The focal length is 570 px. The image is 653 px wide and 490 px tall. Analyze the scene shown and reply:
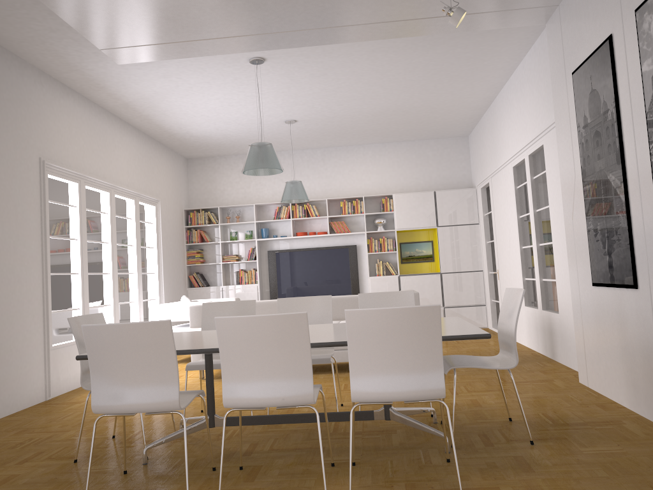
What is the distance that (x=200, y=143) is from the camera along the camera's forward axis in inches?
384

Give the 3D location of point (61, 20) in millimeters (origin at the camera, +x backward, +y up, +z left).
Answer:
(-5018, 1890, 2352)

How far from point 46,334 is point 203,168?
219 inches

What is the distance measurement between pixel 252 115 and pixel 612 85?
5.39 m

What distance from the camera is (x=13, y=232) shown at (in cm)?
545

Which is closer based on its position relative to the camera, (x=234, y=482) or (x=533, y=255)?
(x=234, y=482)

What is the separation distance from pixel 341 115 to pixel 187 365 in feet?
17.1

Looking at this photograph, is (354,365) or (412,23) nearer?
(354,365)

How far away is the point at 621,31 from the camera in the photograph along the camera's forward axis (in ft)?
12.5

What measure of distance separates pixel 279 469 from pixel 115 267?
507cm

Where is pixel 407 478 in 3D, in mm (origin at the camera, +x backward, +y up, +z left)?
(-3000, -1303, -428)

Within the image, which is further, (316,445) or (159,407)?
(316,445)

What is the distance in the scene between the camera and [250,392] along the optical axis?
2.87 m

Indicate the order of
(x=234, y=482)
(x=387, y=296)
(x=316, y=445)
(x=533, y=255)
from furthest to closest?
(x=533, y=255)
(x=387, y=296)
(x=316, y=445)
(x=234, y=482)

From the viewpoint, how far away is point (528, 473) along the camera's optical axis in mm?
2966

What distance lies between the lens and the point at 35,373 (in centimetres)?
565

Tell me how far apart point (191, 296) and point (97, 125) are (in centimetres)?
399

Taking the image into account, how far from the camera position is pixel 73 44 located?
5.54m

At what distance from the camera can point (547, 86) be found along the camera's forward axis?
19.4ft

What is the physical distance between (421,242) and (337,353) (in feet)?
14.9

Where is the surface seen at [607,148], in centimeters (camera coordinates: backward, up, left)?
(-412, 62, -205)

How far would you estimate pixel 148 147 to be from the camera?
9.00m

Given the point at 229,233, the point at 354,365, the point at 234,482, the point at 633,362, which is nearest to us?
the point at 354,365
